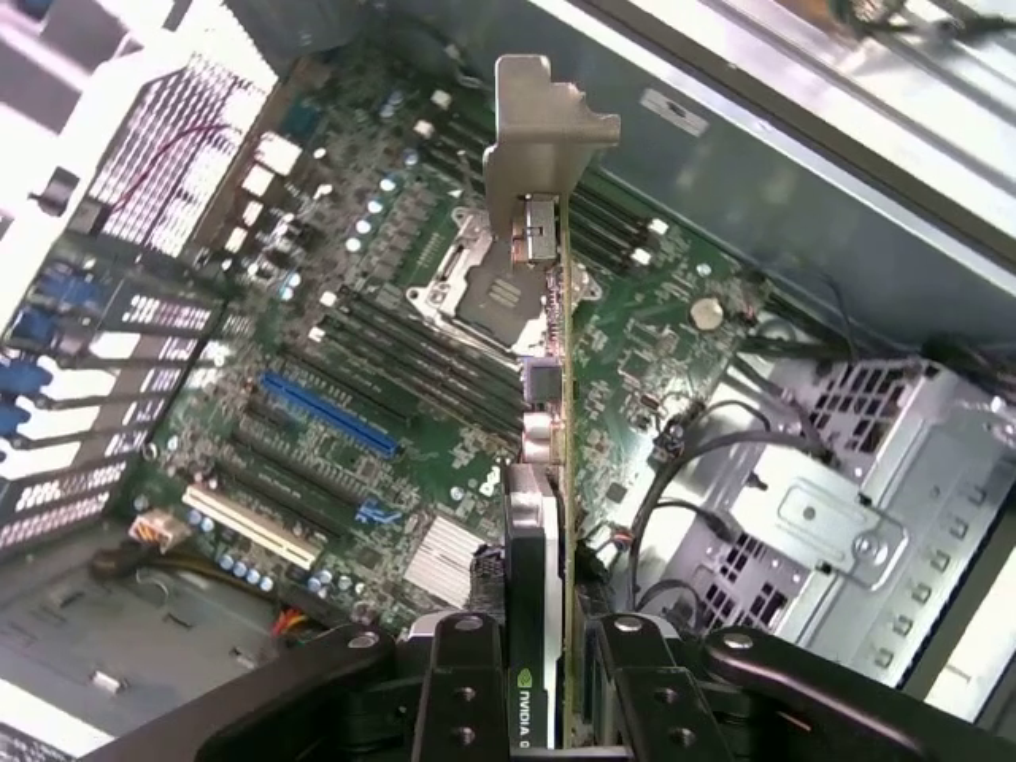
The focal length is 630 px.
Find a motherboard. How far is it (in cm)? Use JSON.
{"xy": [326, 461], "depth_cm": 38.1}
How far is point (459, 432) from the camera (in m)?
0.382
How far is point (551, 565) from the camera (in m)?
0.134
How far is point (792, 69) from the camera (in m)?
0.405
